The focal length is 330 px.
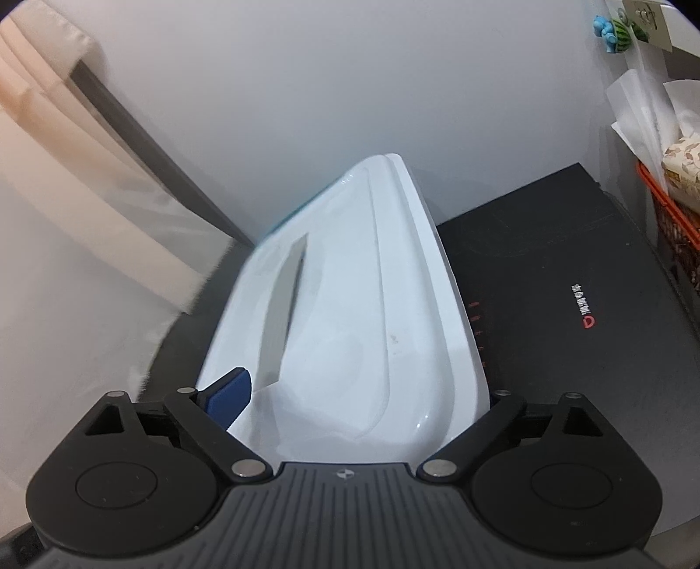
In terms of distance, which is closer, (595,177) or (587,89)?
(587,89)

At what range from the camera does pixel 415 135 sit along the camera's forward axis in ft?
1.171

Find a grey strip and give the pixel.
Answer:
(282,315)

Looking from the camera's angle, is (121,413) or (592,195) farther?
(592,195)

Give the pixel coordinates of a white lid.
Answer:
(350, 332)

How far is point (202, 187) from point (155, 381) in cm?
32.6

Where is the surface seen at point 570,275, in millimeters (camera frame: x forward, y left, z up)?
(258, -216, 20)

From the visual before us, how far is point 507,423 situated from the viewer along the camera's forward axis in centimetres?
6.9

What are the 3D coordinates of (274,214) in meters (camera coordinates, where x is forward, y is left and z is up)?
(0.487, 0.112, 0.127)

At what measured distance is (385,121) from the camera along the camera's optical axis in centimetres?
35.0

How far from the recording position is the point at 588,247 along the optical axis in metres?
0.257

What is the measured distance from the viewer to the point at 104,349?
0.803ft

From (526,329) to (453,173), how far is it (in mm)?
227

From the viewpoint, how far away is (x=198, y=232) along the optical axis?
0.384m

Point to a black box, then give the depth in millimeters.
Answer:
(568, 306), 244 millimeters

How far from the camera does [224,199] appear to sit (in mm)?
476

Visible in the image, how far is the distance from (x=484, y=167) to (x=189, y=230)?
386 mm

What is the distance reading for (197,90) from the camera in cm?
34.1

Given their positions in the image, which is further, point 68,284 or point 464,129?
point 464,129

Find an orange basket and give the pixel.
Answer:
(669, 210)

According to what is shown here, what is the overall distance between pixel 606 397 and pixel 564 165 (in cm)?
30.5
